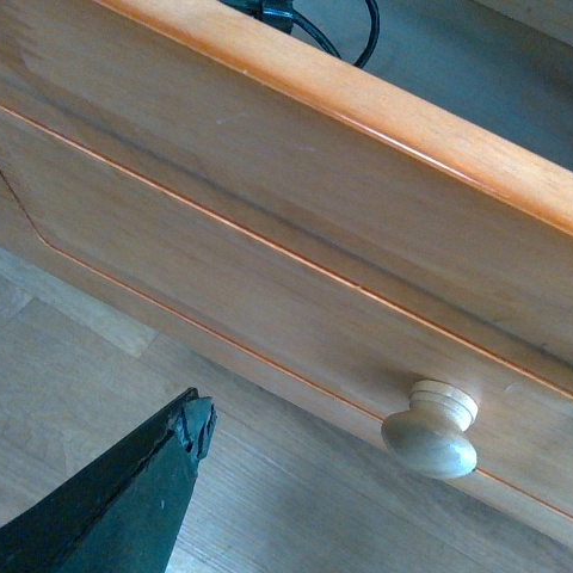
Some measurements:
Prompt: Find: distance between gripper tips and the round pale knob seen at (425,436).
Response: 0.7 inches in a straight line.

